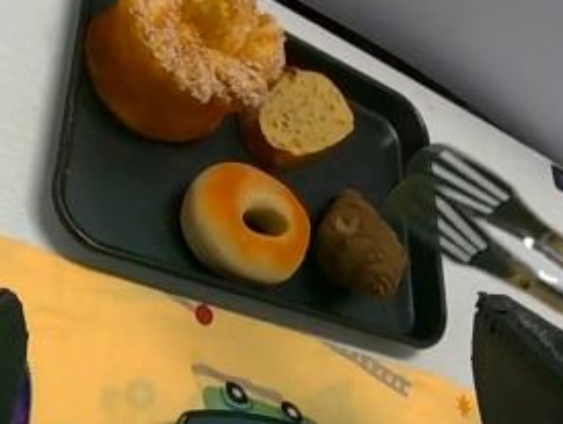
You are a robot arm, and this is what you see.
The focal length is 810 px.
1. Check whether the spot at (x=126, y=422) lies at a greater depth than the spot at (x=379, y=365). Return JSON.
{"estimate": false}
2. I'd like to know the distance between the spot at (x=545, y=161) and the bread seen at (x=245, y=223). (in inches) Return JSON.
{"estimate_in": 19.2}
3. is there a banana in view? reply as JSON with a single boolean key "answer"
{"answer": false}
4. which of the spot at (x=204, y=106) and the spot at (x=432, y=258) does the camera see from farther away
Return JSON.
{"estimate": "spot at (x=432, y=258)"}
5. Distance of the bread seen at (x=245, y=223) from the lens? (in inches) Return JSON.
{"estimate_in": 22.1}
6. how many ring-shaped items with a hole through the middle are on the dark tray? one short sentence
There is one ring-shaped item on the tray.
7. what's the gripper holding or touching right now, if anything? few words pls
nothing
